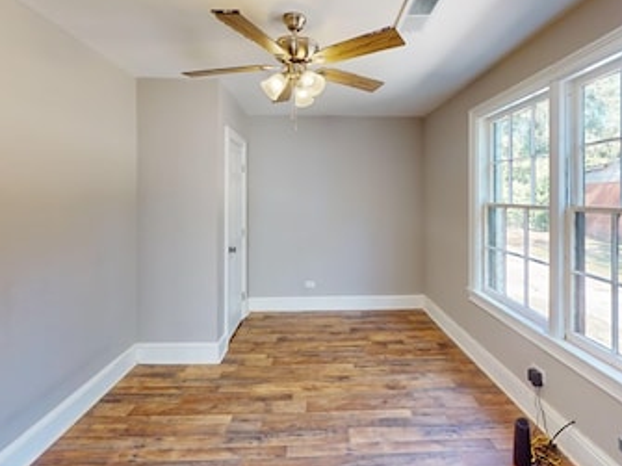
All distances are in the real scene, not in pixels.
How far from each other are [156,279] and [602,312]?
326cm

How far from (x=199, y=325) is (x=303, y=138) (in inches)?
102

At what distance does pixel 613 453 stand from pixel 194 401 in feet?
8.25

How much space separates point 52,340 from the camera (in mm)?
2639

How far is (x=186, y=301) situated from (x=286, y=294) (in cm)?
182

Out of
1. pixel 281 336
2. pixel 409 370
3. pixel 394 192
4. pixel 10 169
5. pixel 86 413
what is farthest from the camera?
pixel 394 192

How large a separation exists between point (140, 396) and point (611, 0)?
377cm

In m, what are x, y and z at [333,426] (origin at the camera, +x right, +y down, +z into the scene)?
(0.15, 1.20, 2.78)

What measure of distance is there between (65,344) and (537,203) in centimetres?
328

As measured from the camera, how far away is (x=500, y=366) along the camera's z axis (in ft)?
10.6

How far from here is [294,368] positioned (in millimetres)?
3693

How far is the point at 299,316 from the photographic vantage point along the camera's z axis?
17.0 ft

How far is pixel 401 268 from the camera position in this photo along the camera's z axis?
5436mm

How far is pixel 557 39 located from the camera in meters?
2.29

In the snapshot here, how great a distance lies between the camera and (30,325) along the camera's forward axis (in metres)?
2.41

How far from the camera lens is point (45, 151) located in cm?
245

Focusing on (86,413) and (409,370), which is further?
(409,370)

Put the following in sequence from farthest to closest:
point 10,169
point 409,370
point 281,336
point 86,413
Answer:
point 281,336, point 409,370, point 86,413, point 10,169

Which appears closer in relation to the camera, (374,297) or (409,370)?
(409,370)

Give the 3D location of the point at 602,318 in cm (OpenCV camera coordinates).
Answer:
(156, 44, 224)

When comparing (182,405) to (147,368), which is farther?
(147,368)

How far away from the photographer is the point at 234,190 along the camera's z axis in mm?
4468

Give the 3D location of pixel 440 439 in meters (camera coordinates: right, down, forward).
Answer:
(0.78, 1.21, 2.60)
